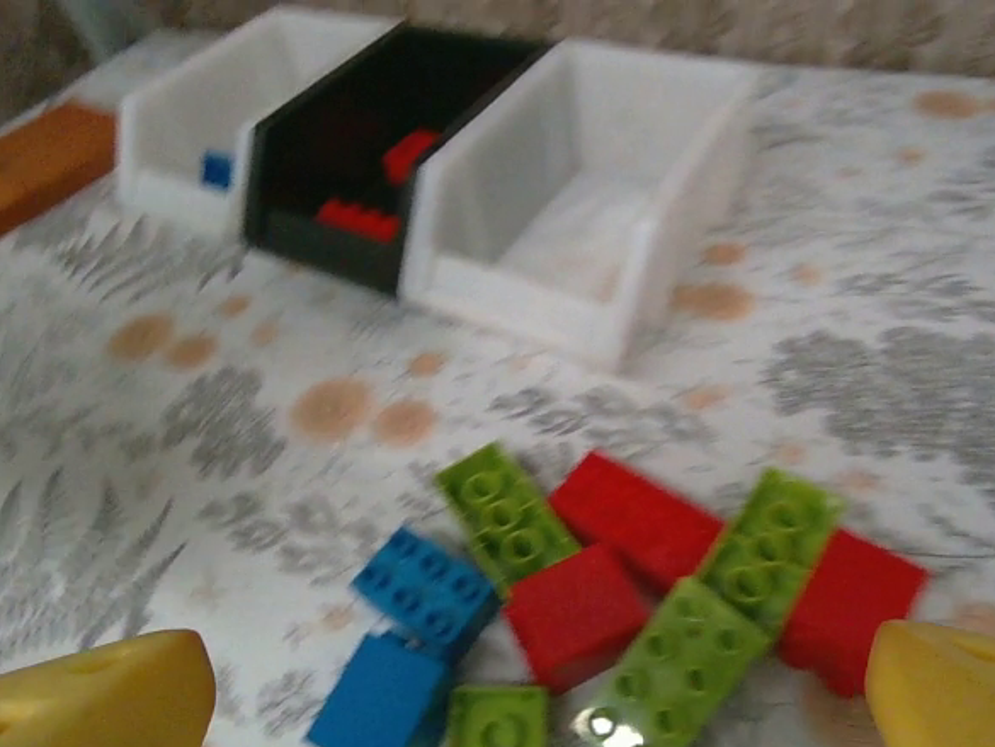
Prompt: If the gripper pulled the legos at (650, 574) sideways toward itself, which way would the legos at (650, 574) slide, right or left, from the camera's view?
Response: left

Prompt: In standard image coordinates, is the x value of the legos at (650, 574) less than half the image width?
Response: no

